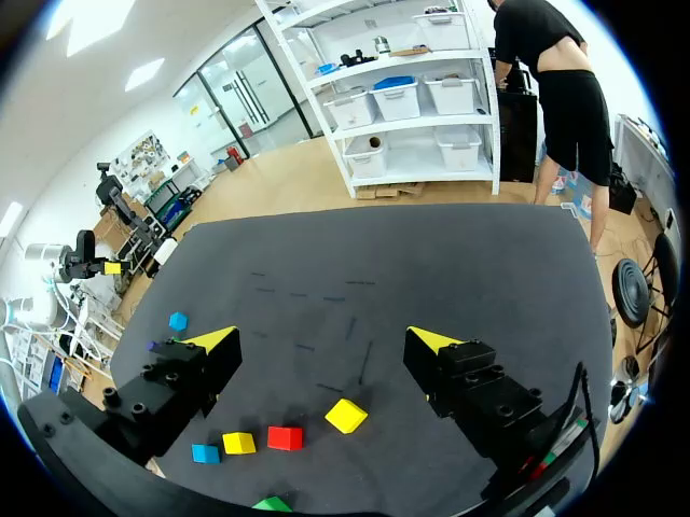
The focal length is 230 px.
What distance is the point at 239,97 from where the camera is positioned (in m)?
3.075

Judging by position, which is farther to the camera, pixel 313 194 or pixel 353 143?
pixel 313 194

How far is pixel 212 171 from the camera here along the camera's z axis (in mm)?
4426

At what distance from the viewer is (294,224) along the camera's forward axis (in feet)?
1.698

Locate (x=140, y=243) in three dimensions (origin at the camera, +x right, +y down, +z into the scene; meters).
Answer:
(-2.806, -0.109, 2.499)

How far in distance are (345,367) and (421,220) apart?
0.897 feet

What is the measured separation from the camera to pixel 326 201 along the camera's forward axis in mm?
1921

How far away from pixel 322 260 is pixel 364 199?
1.423 m

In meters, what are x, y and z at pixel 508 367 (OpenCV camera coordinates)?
(0.201, 0.132, 0.173)

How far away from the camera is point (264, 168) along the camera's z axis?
324.3 cm

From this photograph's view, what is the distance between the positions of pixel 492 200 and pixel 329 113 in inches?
48.12

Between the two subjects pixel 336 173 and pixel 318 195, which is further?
pixel 336 173

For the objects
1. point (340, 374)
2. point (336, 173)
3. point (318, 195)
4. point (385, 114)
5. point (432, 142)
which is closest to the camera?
point (340, 374)

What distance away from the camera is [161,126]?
3150mm

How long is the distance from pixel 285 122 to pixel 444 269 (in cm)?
382.6

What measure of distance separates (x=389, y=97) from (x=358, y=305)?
1.281 meters

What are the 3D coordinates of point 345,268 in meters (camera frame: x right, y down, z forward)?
(0.024, 0.029, 0.374)

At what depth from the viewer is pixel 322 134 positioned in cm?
325.9

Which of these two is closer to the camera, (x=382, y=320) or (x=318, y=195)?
(x=382, y=320)

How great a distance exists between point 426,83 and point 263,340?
4.563ft

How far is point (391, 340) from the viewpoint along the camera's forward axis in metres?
0.263

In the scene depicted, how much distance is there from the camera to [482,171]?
1.200 meters

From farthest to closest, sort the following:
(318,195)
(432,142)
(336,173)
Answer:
(336,173) > (318,195) > (432,142)
